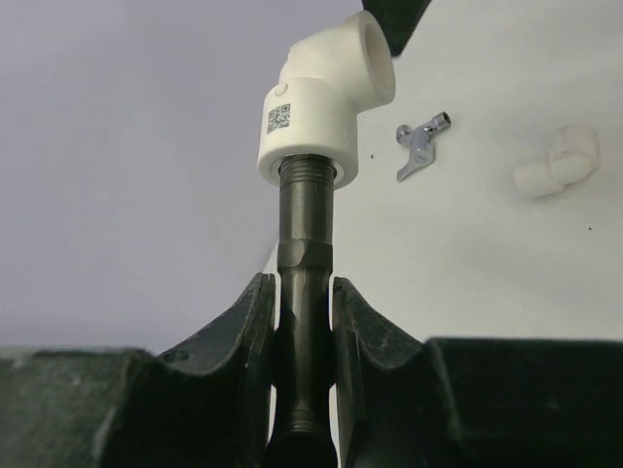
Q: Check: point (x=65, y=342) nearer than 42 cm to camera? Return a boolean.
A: False
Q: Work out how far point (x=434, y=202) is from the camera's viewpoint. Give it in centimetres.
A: Approx. 44.9 cm.
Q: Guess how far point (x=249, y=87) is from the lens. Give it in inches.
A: Approx. 26.6 in.
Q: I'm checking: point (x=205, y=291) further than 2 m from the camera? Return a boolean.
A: False
